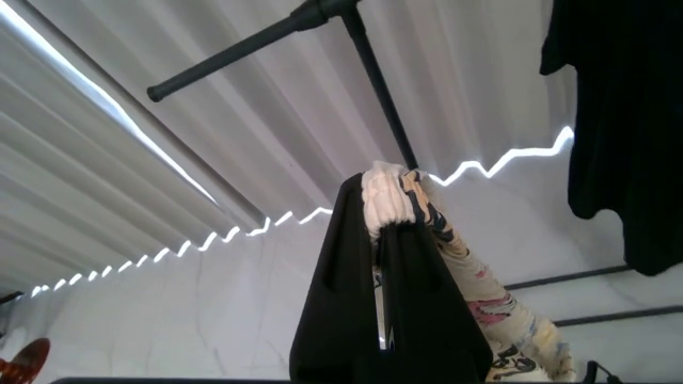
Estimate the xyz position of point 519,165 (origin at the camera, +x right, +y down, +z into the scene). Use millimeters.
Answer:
(726, -112, 1386)

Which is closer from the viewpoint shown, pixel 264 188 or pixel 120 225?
pixel 264 188

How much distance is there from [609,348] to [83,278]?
9.180 ft

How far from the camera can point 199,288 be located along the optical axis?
1.813 metres

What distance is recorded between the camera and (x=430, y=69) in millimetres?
1141

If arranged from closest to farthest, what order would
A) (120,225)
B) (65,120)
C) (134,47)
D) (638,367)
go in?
(638,367), (134,47), (65,120), (120,225)

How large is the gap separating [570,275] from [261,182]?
1236 mm

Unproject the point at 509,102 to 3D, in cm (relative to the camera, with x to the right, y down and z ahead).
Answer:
(59.0, -31.3, 118.9)

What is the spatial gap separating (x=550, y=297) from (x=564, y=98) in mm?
664

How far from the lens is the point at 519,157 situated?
55.02 inches

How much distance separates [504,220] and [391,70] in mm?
703

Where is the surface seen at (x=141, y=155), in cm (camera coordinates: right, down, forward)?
(-85.6, -16.8, 150.2)

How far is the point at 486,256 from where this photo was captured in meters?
1.268

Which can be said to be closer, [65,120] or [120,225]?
[65,120]

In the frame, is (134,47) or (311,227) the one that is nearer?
(134,47)

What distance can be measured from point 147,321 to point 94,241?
61.4 centimetres

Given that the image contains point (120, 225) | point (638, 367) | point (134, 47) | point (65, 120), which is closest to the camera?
point (638, 367)

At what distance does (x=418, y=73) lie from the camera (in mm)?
1145

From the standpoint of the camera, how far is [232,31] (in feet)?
3.506

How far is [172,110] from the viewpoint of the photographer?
129.5 cm

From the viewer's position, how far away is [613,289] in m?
1.054

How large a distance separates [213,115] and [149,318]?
123.8cm

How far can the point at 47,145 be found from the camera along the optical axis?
57.90 inches
